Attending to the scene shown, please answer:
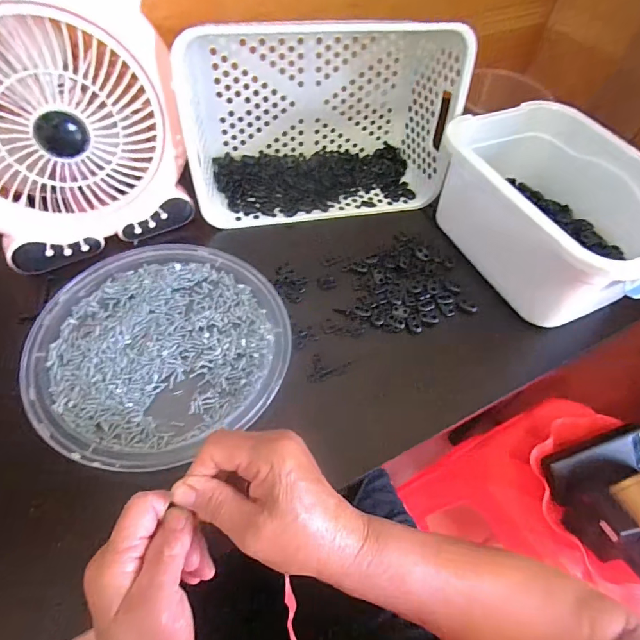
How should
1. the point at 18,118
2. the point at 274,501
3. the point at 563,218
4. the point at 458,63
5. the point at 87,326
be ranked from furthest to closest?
1. the point at 563,218
2. the point at 458,63
3. the point at 87,326
4. the point at 18,118
5. the point at 274,501

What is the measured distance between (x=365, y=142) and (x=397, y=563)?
1.728ft

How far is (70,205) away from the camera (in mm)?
427

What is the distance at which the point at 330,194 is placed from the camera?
555 mm

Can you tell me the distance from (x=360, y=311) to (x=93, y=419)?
10.80 inches

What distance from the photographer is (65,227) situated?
437 millimetres

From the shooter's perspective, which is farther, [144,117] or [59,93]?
[144,117]

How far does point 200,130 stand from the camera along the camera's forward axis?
0.518 m

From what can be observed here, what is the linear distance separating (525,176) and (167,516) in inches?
22.53

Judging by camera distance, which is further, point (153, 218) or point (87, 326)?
point (153, 218)

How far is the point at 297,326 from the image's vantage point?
16.72 inches

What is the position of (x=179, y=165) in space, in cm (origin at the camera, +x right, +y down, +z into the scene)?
(-15.6, -17.3, 45.5)

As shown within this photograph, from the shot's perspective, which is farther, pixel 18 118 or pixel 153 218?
pixel 153 218

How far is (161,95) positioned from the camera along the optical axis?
40.4 cm

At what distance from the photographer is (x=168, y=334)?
16.02 inches

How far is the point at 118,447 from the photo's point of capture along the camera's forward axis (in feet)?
1.124

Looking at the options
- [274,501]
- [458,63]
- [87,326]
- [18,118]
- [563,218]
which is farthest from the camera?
[563,218]

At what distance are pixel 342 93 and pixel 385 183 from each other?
0.129 metres

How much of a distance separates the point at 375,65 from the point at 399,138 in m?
0.102

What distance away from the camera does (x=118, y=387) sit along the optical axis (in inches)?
14.60

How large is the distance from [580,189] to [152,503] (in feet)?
1.850

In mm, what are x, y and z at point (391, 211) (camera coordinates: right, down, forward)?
(95, -143, 542)

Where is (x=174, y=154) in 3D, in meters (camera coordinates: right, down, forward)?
(-0.160, -0.181, 0.447)
